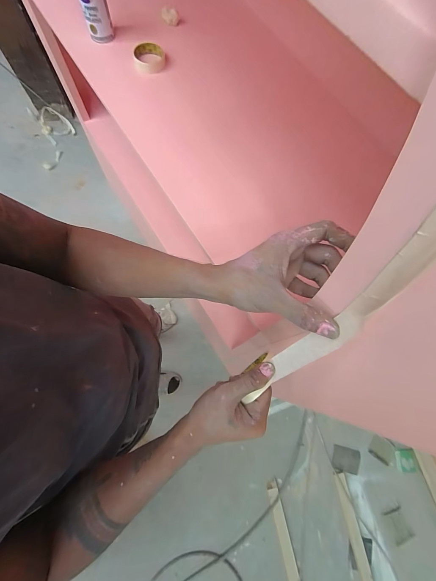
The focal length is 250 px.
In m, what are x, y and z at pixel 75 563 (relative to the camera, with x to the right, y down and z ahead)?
(-0.166, 0.319, 0.295)

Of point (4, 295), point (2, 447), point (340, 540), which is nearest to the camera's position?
point (2, 447)

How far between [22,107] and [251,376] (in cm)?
230.8

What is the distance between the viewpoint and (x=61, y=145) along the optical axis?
5.404 feet

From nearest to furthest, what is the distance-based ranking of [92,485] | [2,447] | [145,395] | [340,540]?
[2,447]
[92,485]
[145,395]
[340,540]

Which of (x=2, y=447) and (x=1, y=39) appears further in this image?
(x=1, y=39)

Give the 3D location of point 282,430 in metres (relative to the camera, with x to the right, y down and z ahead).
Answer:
(0.322, 0.696, 1.253)

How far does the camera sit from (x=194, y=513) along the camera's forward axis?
46.55 inches

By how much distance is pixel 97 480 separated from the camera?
0.33 meters

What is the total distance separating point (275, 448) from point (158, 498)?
24.04 inches

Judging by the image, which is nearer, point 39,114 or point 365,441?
point 365,441

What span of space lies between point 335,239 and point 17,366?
331 mm

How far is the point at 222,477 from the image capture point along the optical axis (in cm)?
123.5

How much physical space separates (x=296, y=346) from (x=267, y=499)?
1.29 m

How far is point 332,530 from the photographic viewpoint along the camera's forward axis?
3.714 feet

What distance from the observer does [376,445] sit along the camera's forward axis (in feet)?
4.19

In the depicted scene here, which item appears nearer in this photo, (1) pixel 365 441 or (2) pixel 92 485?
(2) pixel 92 485

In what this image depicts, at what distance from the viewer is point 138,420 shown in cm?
49.4

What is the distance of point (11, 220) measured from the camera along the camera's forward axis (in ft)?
0.88

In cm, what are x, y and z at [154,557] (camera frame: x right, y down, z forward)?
(-28.1, 118.1, 111.6)

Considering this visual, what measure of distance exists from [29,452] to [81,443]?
0.10 metres

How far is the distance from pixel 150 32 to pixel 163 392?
1.39 m

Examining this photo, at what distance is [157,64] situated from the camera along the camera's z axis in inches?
26.87
